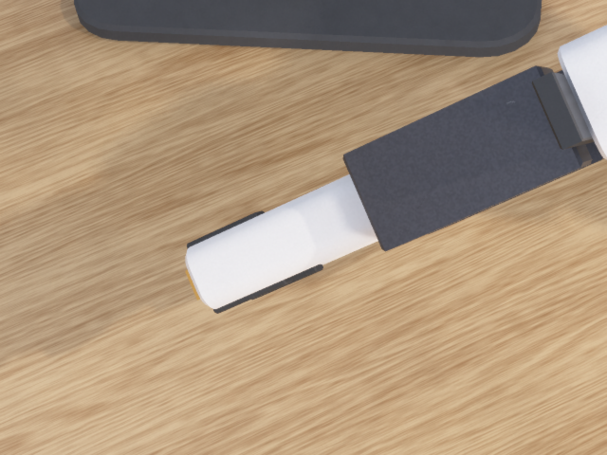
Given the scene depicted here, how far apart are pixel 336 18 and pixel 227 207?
0.110 m

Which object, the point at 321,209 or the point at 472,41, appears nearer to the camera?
the point at 321,209

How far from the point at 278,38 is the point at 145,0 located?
69 millimetres

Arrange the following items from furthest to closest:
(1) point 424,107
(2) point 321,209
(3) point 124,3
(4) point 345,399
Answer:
(3) point 124,3
(1) point 424,107
(4) point 345,399
(2) point 321,209

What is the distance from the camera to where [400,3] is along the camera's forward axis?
2.040ft

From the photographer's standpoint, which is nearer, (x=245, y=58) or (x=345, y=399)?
(x=345, y=399)

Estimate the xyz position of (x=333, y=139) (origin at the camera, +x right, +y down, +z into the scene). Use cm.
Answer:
(1.3, -3.8, 58.8)

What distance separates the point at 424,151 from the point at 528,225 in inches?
7.63

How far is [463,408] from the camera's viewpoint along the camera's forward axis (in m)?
0.503

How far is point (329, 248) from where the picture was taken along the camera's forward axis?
39.2 cm

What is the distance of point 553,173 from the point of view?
35.7 cm

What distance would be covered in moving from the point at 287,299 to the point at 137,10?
17.6 cm

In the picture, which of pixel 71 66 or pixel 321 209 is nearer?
pixel 321 209

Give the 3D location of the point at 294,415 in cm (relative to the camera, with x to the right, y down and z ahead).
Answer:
(-0.3, 7.0, 50.7)

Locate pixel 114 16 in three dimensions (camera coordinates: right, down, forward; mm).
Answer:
(-88, -98, 633)

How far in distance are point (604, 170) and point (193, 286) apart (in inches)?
8.49

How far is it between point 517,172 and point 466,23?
0.262m

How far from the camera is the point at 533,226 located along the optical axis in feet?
1.808

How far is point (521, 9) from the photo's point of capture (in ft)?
2.009

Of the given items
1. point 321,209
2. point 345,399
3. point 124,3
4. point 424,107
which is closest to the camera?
point 321,209

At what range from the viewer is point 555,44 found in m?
0.612

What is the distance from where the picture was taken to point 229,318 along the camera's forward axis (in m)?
0.536

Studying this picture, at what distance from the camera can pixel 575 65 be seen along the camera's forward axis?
343 mm
